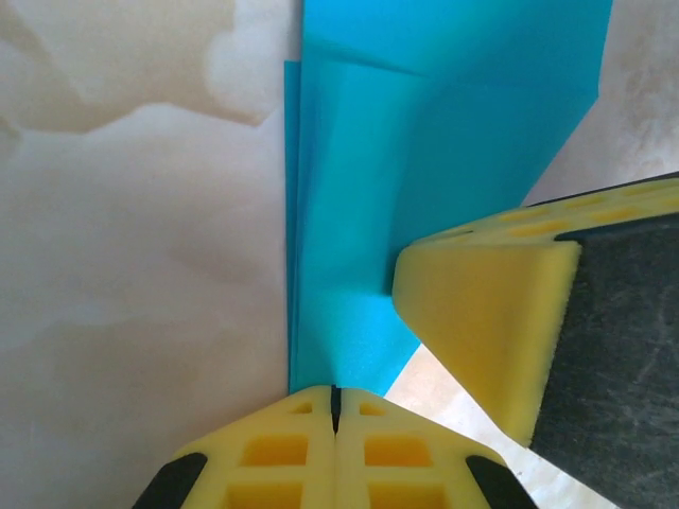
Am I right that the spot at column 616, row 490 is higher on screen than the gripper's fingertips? no
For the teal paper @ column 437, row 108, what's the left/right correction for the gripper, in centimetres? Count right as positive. 2.2
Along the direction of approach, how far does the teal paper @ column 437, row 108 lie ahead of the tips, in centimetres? 2.9
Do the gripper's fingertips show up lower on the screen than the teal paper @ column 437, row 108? yes
